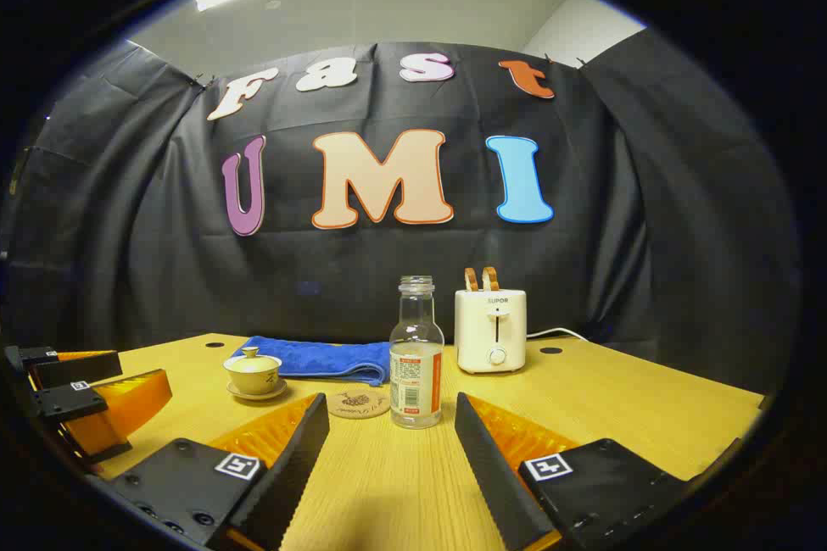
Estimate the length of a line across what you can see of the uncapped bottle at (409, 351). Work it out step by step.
Actual span ≈ 5.8 cm
Endpoints: (390, 351), (443, 353)
Span in the image = √((443 - 390)² + (353 - 351)²) = 53 px
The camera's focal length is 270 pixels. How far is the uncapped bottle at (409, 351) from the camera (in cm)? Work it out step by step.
Distance = focal length · actual span / span in the image = 270 · 5.8 / 53 = 29.5 cm
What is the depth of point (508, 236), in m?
0.66
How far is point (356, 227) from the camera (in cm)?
68.8
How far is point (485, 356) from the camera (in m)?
0.46
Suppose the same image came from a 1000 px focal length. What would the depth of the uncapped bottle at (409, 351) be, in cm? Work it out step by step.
Distance = focal length · actual span / span in the image = 1000 · 5.8 / 53 = 109.4 cm
